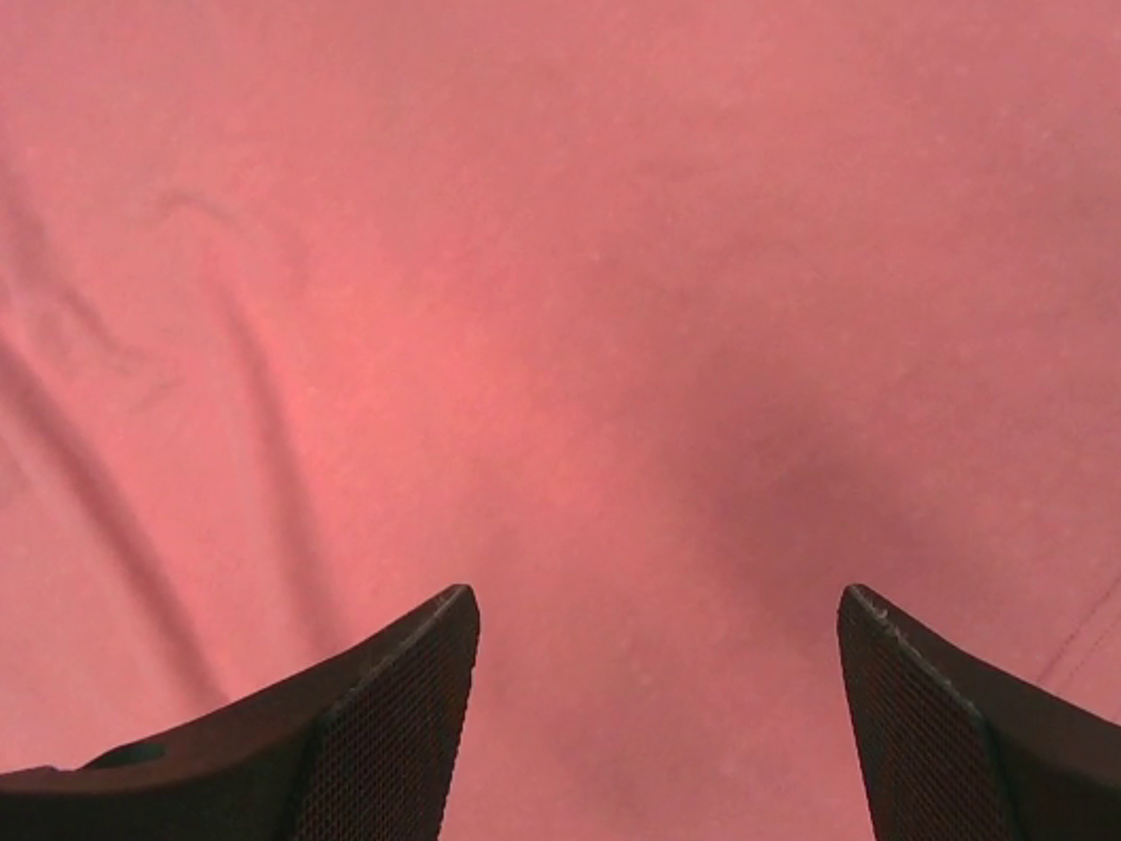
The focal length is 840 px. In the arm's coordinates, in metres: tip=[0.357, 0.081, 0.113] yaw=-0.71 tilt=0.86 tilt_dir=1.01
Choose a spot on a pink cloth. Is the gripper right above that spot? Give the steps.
Pink cloth: pixel (659, 309)
Spot straight below the gripper: (718, 553)
Error right in the image ≈ -0.017 m
Error up in the image ≈ 0.072 m
Image right, in the arm's axes = (cos(yaw), sin(yaw)) = (cos(-0.71), sin(-0.71)) = (0.758, -0.652)
Image up, in the arm's axes = (-sin(yaw), cos(yaw)) = (0.652, 0.758)
Move = error right × image right + error up × image up = -0.017 × (0.758, -0.652) + 0.072 × (0.652, 0.758) = (0.034, 0.066) m
New position = tip + move = (0.357, 0.081) + (0.034, 0.066) = (0.391, 0.147) m
Distance to move = √(0.034² + 0.066²) = 0.074 m
Lined up (within 0.02 m)? 0.074 ≥ 0.02, so no
